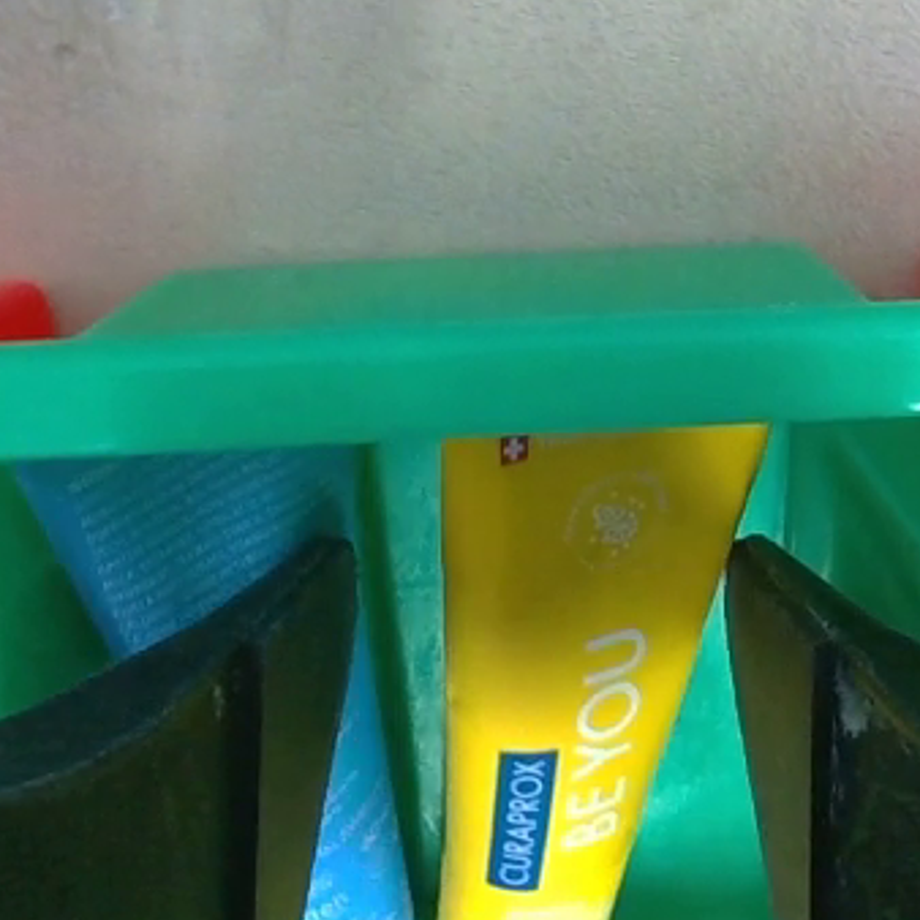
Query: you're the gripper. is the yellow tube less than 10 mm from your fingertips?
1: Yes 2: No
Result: 2: No
